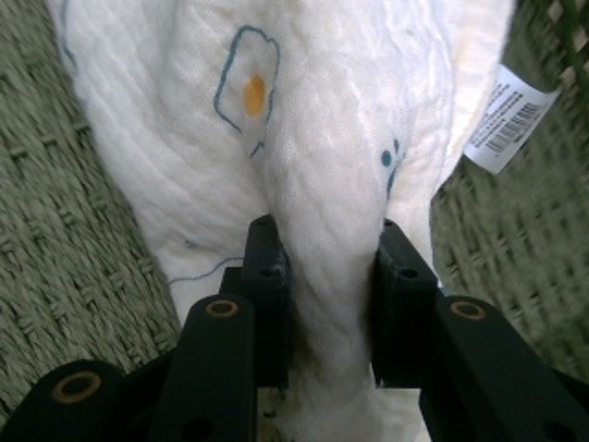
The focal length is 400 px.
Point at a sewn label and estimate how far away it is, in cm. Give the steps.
Location: (519, 105)
Endpoints: (489, 170), (527, 85)
Apparent size = √((527 − 489)² + (170 − 85)²) = 93 px
Physical size ≈ 3.7 cm
Depth = focal length × physical size / apparent size = 400 × 3.7 / 93 = 15.9 cm
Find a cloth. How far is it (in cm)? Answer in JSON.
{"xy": [289, 109], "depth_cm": 8.2}
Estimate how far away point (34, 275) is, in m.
0.129
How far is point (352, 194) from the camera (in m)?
0.082
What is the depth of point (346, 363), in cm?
8.6
